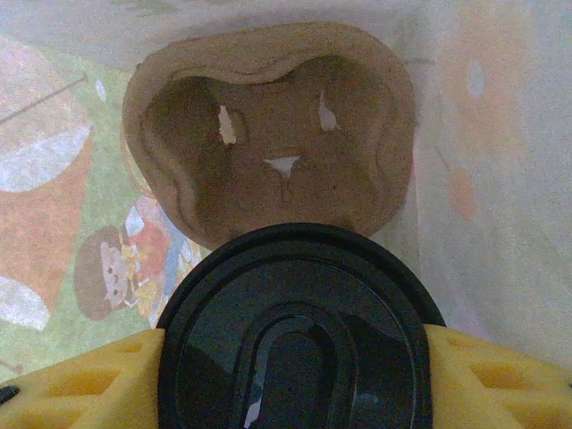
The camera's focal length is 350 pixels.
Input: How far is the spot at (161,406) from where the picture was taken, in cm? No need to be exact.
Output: The spot at (161,406) sits 8 centimeters from the camera.
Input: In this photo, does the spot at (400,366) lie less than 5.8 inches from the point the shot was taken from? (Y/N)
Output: Y.
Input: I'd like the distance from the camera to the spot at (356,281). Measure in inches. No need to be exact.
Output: The estimated depth of the spot at (356,281) from the camera is 3 inches.
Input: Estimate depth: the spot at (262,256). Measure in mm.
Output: From where the picture was taken, the spot at (262,256) is about 85 millimeters away.
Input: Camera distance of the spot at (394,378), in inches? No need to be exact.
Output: The camera is separated from the spot at (394,378) by 3 inches.
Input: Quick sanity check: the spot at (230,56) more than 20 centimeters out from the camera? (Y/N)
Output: N.
